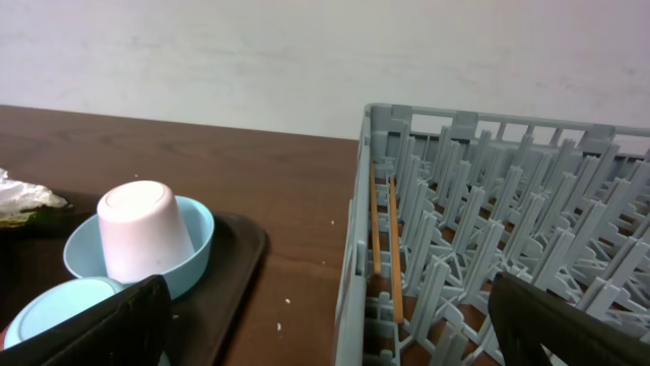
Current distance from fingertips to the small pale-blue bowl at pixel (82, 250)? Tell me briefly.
27.3 cm from the fingertips.
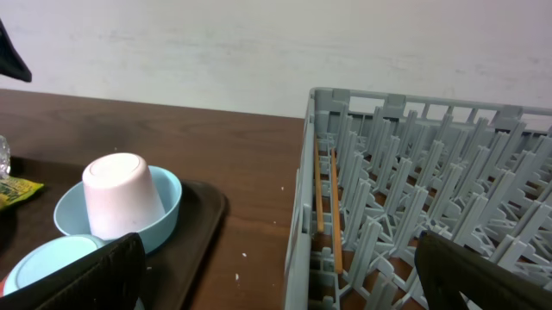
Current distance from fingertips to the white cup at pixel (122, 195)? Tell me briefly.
20.5 cm from the fingertips.
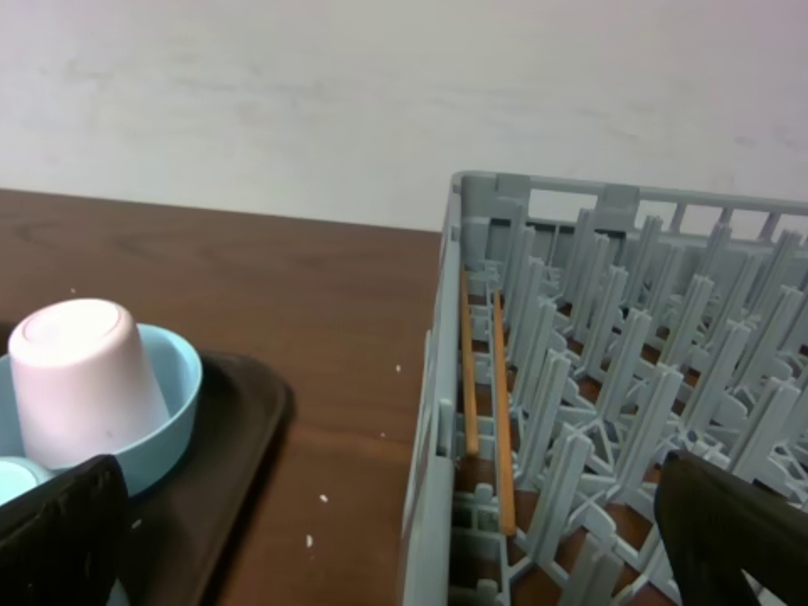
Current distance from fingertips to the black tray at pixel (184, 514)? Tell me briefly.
22.1 cm from the fingertips.
